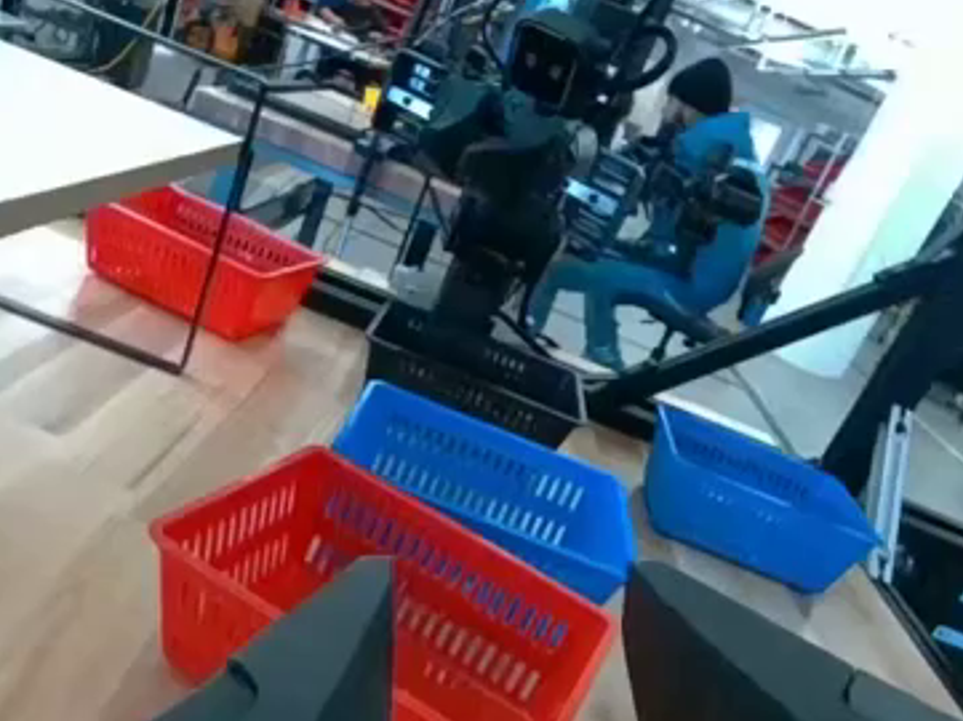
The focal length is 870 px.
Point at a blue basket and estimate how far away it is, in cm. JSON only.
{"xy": [756, 508], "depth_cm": 59.1}
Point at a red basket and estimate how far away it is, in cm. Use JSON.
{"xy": [502, 634], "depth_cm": 36.5}
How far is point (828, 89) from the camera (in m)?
3.50
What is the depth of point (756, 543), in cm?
60.2
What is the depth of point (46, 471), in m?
0.40
